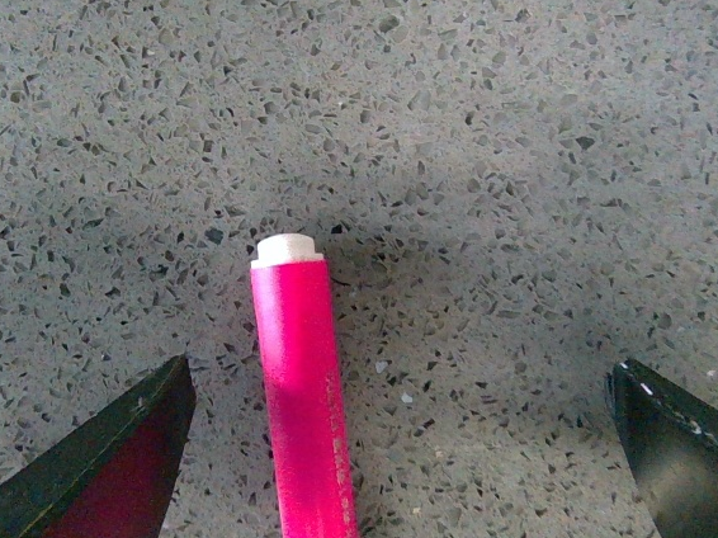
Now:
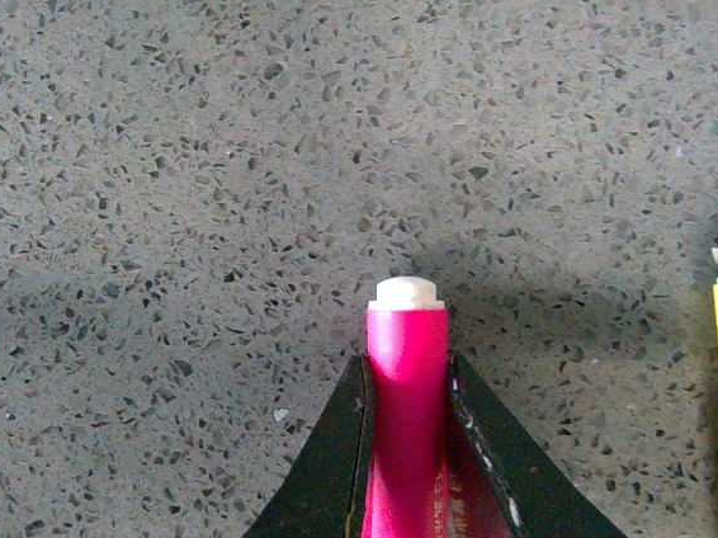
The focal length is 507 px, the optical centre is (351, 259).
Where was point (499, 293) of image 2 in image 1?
[597, 260]
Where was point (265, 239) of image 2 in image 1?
[375, 193]
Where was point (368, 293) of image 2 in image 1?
[474, 253]
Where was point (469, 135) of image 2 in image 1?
[579, 105]
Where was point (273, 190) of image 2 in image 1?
[384, 145]
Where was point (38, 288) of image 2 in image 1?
[137, 229]
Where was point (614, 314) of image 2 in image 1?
[702, 286]
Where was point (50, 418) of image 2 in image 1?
[146, 360]
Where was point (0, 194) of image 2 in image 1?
[97, 129]
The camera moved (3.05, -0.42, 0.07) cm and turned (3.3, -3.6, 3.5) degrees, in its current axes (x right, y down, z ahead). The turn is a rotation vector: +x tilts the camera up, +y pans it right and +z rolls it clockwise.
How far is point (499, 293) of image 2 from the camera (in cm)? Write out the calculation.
Match in image 1: (597, 260)
Lens distortion: small
With the camera's turn undone = (597, 260) rotated by (-3.3, 3.6, -3.5) degrees = (638, 273)
Shift in x = 638 - 499 = 139 px
Pixels from centre = 638 - 351 = 287 px
Depth = (focal length × move right - pixels from centre × move ahead) / shift = (507 × 3.05 - 287 × 0.07) / 139 = (1546.35 - 20.09) / 139 = 1526.26 / 139 = 11.0 cm
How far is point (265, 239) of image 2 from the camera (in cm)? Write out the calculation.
Match in image 1: (375, 193)
Lens distortion: small
With the camera's turn undone = (375, 193) rotated by (-3.3, 3.6, -3.5) degrees = (404, 220)
Shift in x = 404 - 265 = 139 px
Pixels from centre = 404 - 351 = 53 px
Depth = (focal length × move right - pixels from centre × move ahead) / shift = (507 × 3.05 - 53 × 0.07) / 139 = (1546.35 - 3.71) / 139 = 1542.64 / 139 = 11.1 cm
